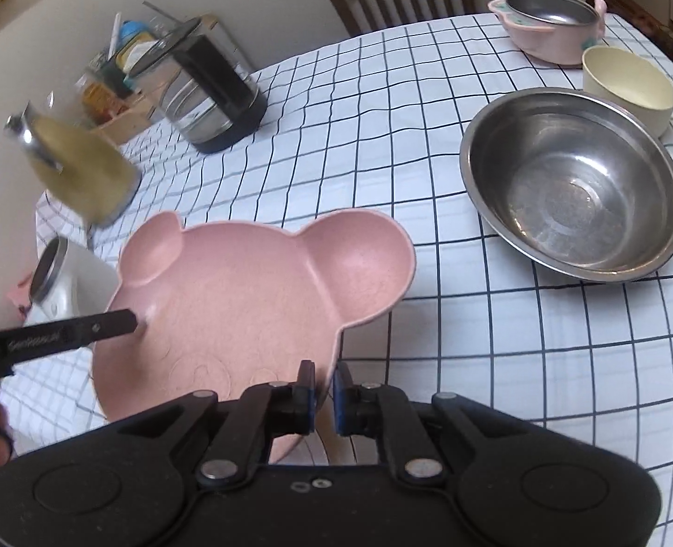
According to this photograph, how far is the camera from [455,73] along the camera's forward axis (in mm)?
369

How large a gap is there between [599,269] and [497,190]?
108 millimetres

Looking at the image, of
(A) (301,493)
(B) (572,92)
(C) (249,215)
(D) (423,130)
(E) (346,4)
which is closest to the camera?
(A) (301,493)

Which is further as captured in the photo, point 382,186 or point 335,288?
point 382,186

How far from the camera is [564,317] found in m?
0.21

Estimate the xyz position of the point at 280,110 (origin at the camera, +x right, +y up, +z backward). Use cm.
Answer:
(-8.0, 24.0, -46.6)

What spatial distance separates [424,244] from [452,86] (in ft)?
0.74

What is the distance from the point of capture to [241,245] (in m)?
0.20

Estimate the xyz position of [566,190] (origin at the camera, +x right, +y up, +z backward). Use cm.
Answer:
(20.5, 7.6, -25.3)

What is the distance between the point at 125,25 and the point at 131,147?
687mm

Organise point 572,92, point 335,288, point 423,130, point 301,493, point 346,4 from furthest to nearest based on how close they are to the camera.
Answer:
1. point 346,4
2. point 423,130
3. point 572,92
4. point 335,288
5. point 301,493

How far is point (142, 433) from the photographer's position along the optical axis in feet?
0.22

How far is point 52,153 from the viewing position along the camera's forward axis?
1.264 ft

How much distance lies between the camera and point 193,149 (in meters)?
0.52

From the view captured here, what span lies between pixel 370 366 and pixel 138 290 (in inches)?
7.06

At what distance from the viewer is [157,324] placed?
0.680 ft

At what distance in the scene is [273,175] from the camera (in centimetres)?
40.2

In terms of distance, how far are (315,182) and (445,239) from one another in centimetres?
15.9

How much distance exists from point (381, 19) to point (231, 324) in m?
1.19

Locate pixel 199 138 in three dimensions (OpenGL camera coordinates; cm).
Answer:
(-20.2, 20.3, -46.0)

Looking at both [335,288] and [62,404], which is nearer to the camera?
[335,288]

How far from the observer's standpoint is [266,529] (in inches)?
1.60

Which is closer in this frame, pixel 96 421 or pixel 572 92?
pixel 572 92
